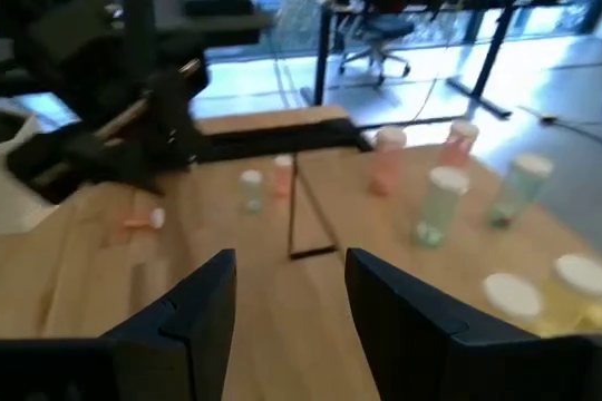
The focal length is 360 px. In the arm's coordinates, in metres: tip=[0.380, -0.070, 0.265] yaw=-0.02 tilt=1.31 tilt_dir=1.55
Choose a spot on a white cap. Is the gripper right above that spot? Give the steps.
White cap: pixel (512, 293)
Where the gripper would land: below the image
Error right in the image ~ 0.116 m
Error up in the image ~ 0.041 m
Image right, in the arm's axes = (cos(yaw), sin(yaw)) = (cos(-0.02), sin(-0.02)) = (1.000, -0.020)
Image up, in the arm's axes = (-sin(yaw), cos(yaw)) = (0.020, 1.000)
Move = error right * image right + error up * image up = 0.116 * (1.000, -0.020) + 0.041 * (0.020, 1.000) = (0.117, 0.039) m
New position = tip + move = (0.380, -0.070) + (0.117, 0.039) = (0.497, -0.031) m
Length of the move = sqrt(0.117**2 + 0.039**2) = 0.123 m
Lined up (within 0.02 m)? 0.123 >= 0.02, so no
